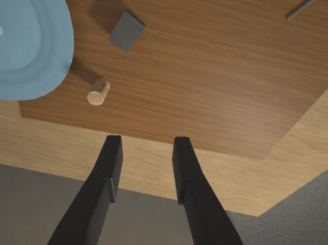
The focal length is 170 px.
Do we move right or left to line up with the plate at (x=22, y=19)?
The plate at (x=22, y=19)? left.
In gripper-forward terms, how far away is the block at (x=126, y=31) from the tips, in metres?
The block at (x=126, y=31): 0.144 m.
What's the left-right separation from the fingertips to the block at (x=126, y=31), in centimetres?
About 2.9 cm left.
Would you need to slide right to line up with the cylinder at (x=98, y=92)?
no
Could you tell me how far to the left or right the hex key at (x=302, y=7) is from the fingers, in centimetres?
20.1 cm right.
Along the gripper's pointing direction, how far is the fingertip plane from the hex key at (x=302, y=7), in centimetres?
Approximately 17.0 cm.
